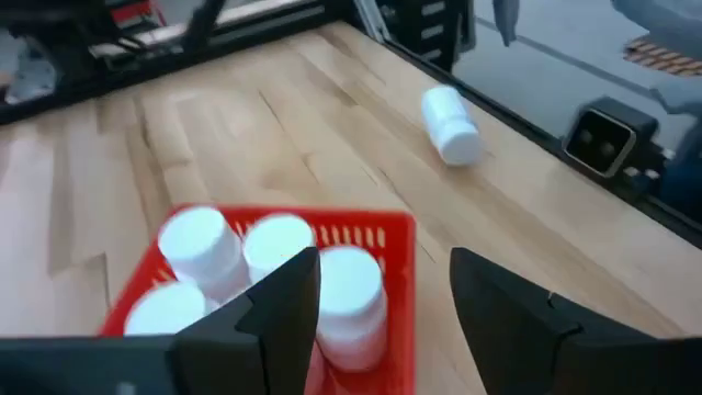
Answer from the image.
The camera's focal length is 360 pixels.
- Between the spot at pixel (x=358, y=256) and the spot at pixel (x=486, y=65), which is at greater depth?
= spot at pixel (x=486, y=65)
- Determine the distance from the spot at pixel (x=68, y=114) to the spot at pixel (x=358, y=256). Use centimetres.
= 45.4
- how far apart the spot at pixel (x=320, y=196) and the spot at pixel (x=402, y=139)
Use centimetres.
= 10.0
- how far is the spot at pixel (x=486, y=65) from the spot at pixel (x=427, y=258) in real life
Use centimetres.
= 211.5
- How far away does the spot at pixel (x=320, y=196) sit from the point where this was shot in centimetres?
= 30.0
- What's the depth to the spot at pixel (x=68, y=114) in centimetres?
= 42.8
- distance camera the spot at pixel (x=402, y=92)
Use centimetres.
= 39.5
